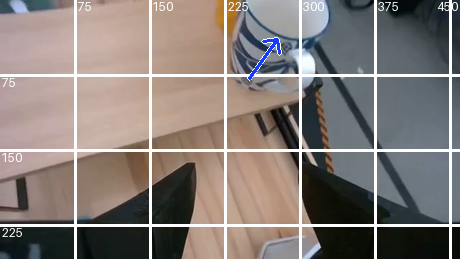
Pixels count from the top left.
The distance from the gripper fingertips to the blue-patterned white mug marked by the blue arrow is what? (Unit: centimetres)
roughly 13.8 cm

